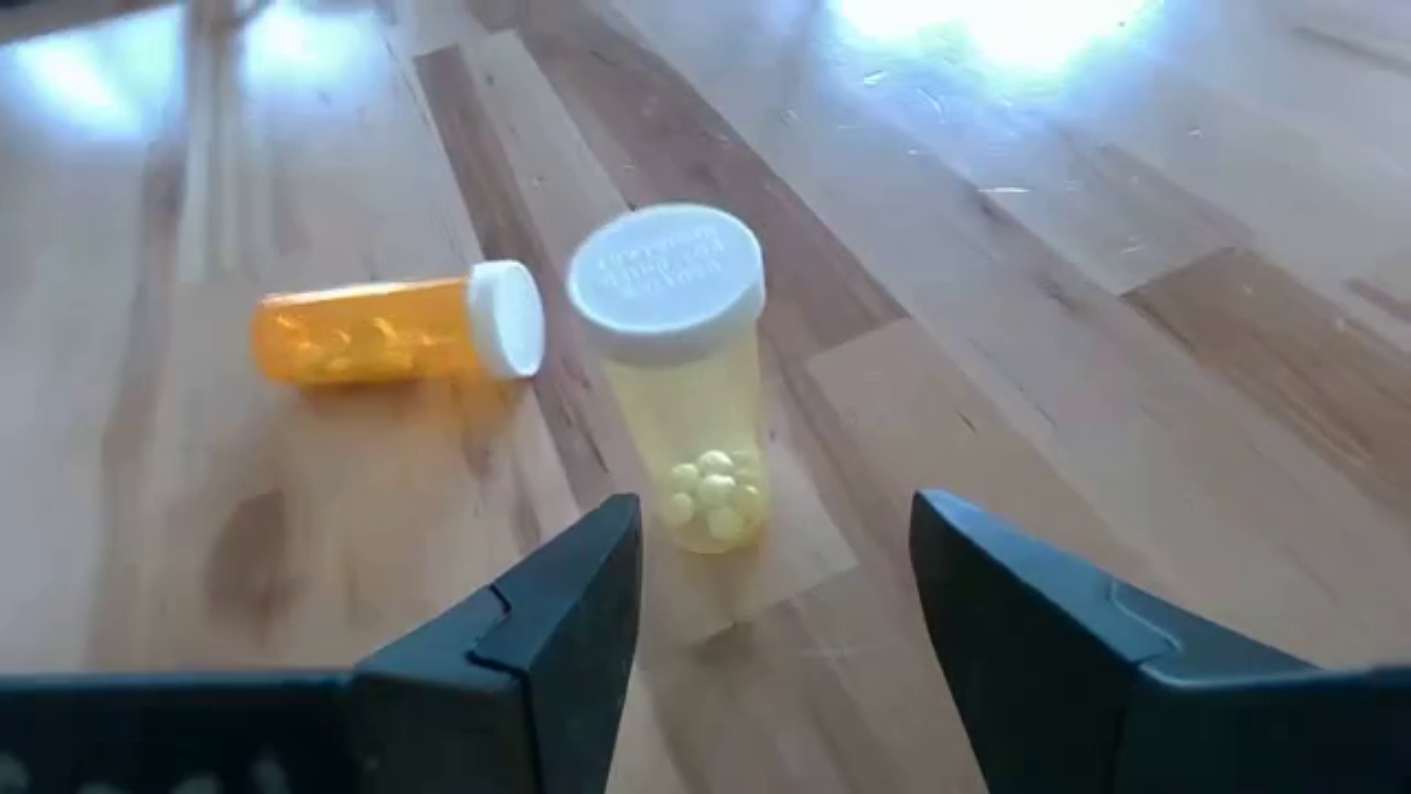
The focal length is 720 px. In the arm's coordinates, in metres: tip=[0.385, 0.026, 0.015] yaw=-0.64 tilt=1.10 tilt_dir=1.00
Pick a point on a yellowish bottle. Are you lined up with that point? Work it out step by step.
Yellowish bottle: at (671, 378)
Going straight down, the gripper lands at: (797, 593)
Gap right in the picture ≈ -0.013 m
Gap up in the picture ≈ 0.004 m
Picture right, in the arm's axes = (cos(yaw), sin(yaw)) = (cos(-0.64), sin(-0.64)) = (0.802, -0.597)
Picture up, in the arm's axes = (-sin(yaw), cos(yaw)) = (0.597, 0.802)
Move = gap right × picture right + gap up × picture up = -0.013 × (0.802, -0.597) + 0.004 × (0.597, 0.802) = (-0.008, 0.011) m
New position = tip + move = (0.385, 0.026) + (-0.008, 0.011) = (0.377, 0.037) m
Distance to move = √((-0.008)² + 0.011²) = 0.014 m
Lined up (within 0.02 m)? 0.014 < 0.02, so yes
